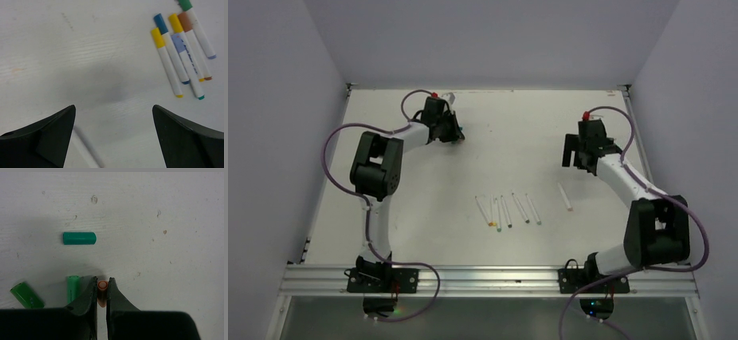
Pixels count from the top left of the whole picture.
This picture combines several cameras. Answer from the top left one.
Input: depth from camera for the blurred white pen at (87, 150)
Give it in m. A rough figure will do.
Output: 0.24 m.
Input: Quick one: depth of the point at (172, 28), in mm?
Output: 220 mm.
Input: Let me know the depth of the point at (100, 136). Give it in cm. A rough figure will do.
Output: 23 cm.
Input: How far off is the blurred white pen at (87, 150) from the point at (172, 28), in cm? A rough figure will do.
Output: 25 cm.
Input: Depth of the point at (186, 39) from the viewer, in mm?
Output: 220 mm.
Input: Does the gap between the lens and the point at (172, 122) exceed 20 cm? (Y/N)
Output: N.
